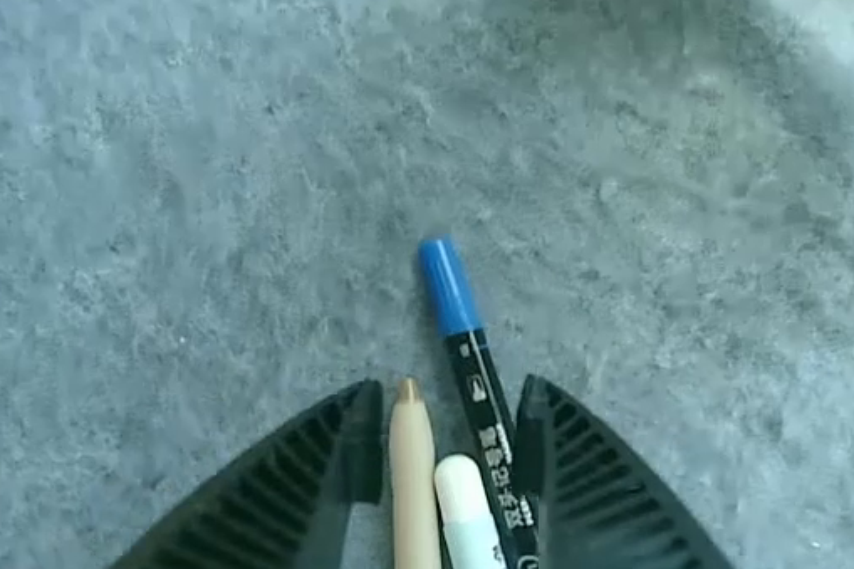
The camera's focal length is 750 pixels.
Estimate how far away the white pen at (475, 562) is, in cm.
17.6
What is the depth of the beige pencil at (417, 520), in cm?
17.0
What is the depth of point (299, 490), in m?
0.099
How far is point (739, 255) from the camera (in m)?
0.199
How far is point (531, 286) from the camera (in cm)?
19.7
